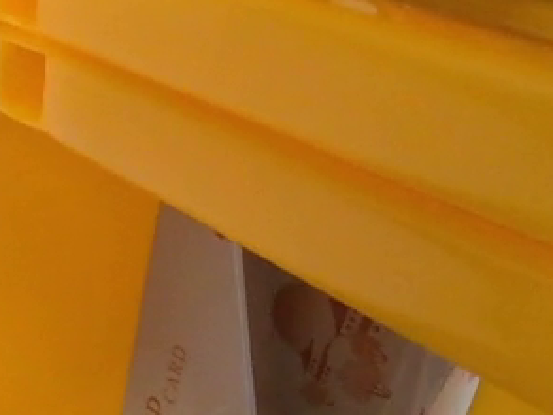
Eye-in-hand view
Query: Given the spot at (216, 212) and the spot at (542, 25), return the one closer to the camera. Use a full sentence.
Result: In this photo, of the spot at (216, 212) and the spot at (542, 25), the one closer to the camera is the spot at (216, 212).
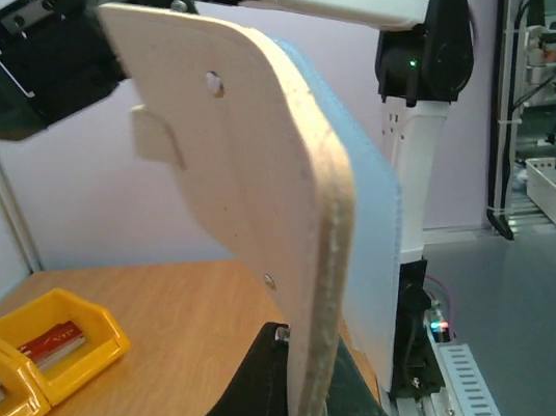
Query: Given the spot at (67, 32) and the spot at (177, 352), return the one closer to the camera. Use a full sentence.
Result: In this photo, of the spot at (67, 32) and the spot at (177, 352), the one closer to the camera is the spot at (67, 32).
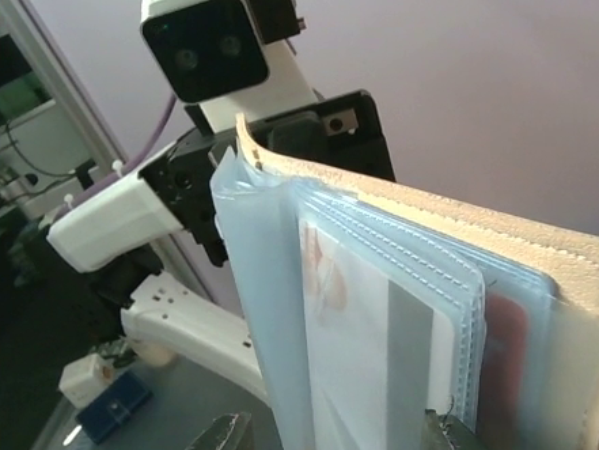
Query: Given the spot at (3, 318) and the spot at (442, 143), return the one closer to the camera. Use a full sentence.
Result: In this photo, of the spot at (3, 318) and the spot at (442, 143), the one closer to the camera is the spot at (442, 143).
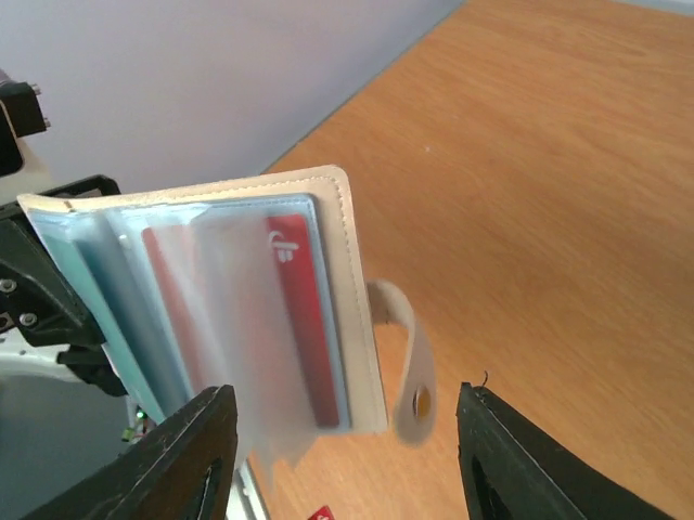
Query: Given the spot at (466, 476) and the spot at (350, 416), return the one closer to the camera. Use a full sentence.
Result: In this photo, of the spot at (466, 476) and the spot at (350, 416), the one closer to the camera is the spot at (466, 476).
